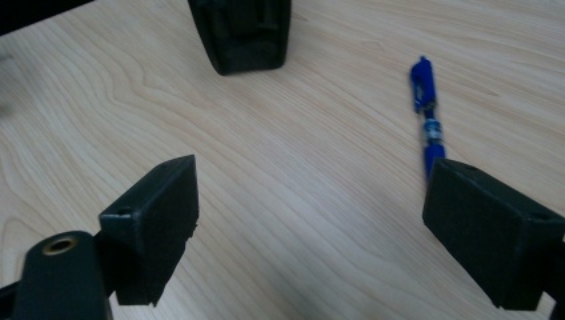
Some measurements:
> Which is the more faraway one, the point at 436,254 or the blue pen at pixel 425,120?
the blue pen at pixel 425,120
> For my depth test, please say which of the point at 507,286 and the point at 427,135 is the farther object.
the point at 427,135
> depth check: the point at 392,111 beyond the point at 407,248? (Y/N)
Y
> Quick one: the point at 276,258 nearer the lens than the point at 452,39? (Y/N)
Y
> From the blue pen at pixel 425,120, how far is the point at 436,254?
84mm
> Give the 3D distance separating the point at 392,111 and the point at 507,286.
151mm
> What's the length of the vector from the point at 452,39 to the point at 276,258?
240mm
